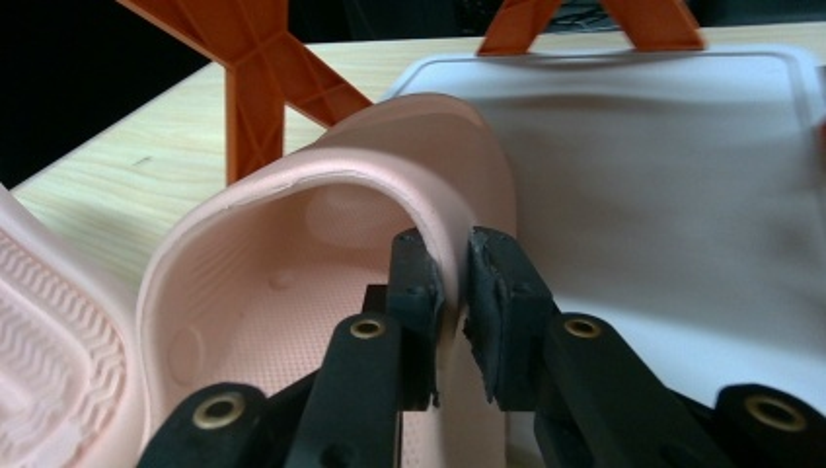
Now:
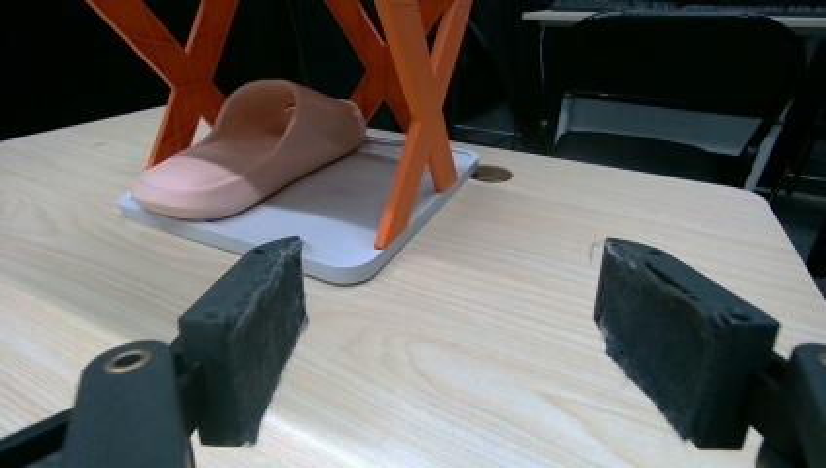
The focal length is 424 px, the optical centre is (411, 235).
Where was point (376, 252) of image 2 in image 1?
out of view
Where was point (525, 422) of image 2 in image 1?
out of view
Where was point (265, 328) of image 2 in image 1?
on the gripper
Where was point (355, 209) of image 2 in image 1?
[683, 268]
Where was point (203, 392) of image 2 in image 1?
on the gripper
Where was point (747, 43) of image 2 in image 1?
out of view
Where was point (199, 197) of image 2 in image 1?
hidden
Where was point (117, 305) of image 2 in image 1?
out of view
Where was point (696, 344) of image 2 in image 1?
on the gripper
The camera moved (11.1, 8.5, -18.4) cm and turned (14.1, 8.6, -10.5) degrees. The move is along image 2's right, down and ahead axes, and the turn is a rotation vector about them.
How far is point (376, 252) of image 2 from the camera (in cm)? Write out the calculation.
In image 1: out of view, so can't triangulate
Estimated depth ≈ 27.6 cm
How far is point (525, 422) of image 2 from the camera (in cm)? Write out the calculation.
In image 1: out of view, so can't triangulate
Estimated depth ≈ 18.4 cm
